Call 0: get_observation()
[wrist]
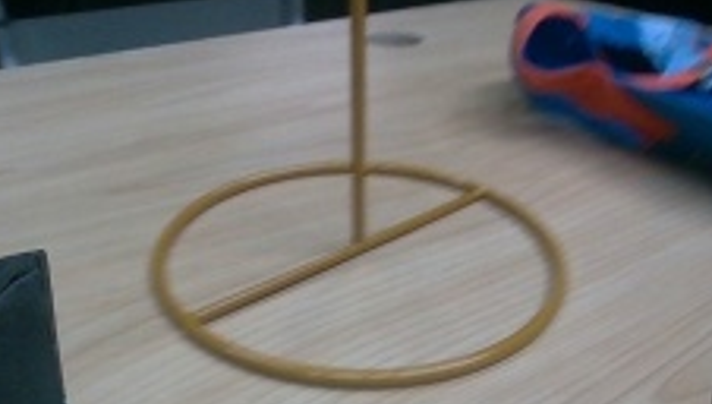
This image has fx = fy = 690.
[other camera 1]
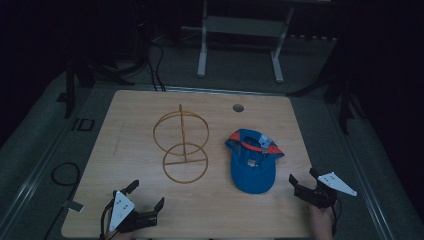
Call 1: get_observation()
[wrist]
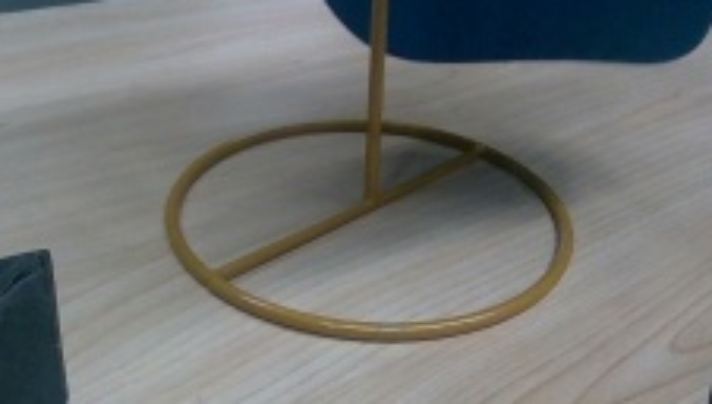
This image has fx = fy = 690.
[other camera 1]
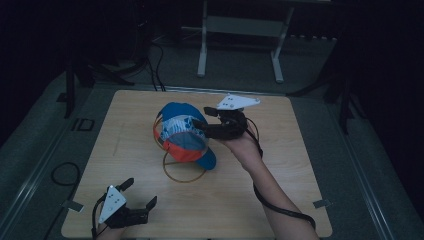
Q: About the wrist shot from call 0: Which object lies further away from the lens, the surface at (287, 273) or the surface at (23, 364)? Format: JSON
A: {"value": "surface at (287, 273)"}
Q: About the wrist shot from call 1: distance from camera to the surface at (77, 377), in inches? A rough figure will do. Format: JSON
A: {"value_in": 8}
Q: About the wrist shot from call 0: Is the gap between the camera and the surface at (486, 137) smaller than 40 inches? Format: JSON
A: {"value": true}
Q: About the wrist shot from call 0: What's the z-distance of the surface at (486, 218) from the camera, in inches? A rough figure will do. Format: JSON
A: {"value_in": 12}
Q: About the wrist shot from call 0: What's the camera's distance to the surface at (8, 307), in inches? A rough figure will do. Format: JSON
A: {"value_in": 3}
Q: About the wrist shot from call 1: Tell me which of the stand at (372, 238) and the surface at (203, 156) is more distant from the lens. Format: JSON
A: {"value": "surface at (203, 156)"}
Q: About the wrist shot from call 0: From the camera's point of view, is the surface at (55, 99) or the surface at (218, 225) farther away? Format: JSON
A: {"value": "surface at (55, 99)"}
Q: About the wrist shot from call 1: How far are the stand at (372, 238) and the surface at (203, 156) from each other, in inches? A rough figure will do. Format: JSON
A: {"value_in": 4}
